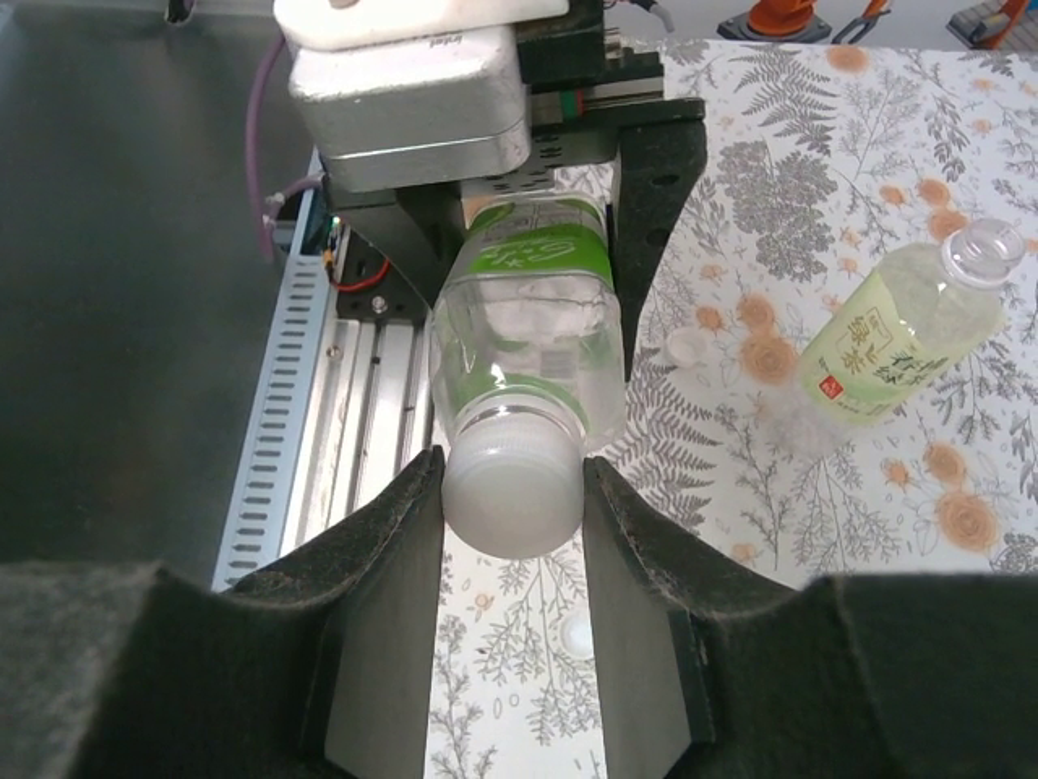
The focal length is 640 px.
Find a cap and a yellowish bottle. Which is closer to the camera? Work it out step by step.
Cap: pixel (513, 482), depth ≈ 13.2 cm
Yellowish bottle: pixel (928, 304), depth ≈ 30.3 cm
Depths: 13.2 < 30.3
Answer: cap
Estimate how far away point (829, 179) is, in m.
0.571
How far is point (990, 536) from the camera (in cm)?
43.8
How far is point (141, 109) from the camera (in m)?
0.595
